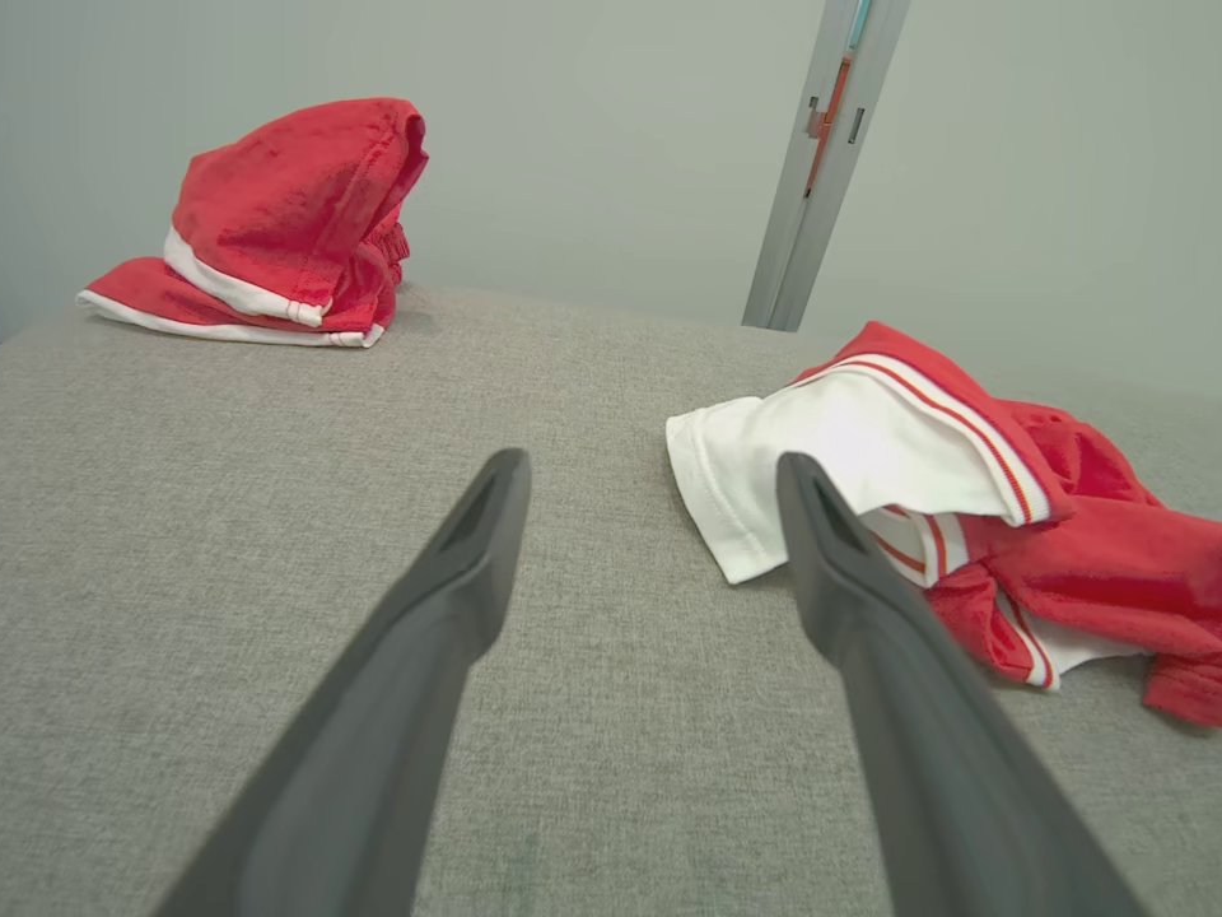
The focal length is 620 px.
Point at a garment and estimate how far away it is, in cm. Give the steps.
Location: (274, 271)
Opposite edges: (243, 341), (258, 128)
Apparent span = √((258 - 243)² + (341 - 128)²) = 214 px
Real span ≈ 11.0 cm
Distance from the camera = focal length × real span / apparent span = 620 × 11.0 / 214 = 31.9 cm
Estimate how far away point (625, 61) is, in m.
0.617
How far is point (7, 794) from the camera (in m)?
0.149
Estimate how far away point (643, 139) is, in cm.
65.8
